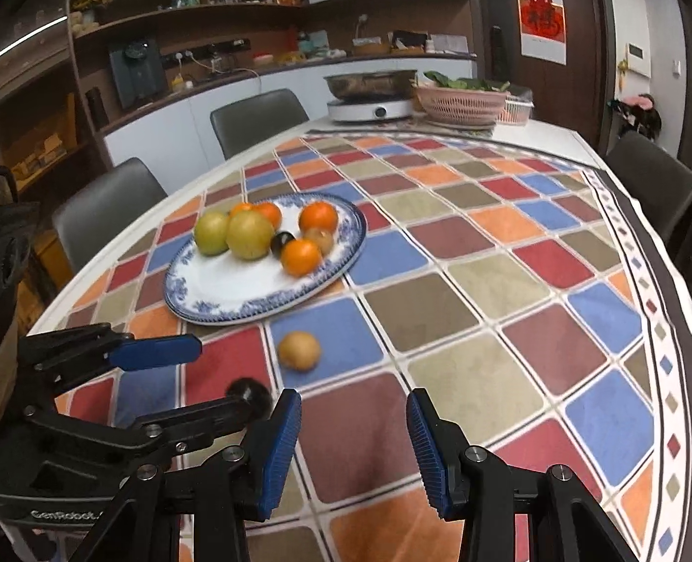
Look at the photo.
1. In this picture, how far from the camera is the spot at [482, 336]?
about 0.19 m
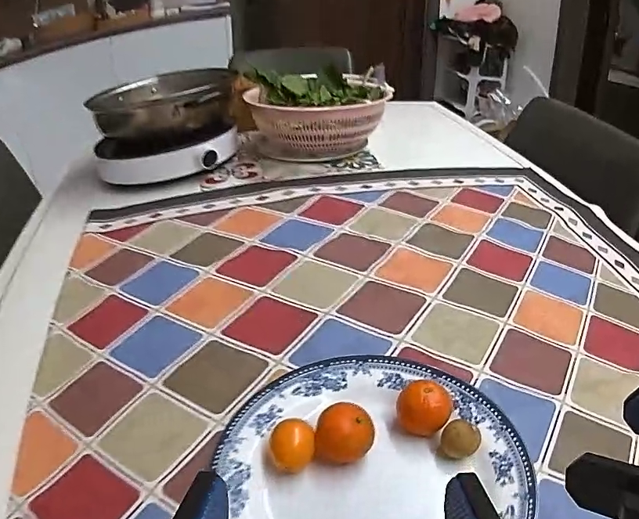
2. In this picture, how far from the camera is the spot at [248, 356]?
about 0.40 m
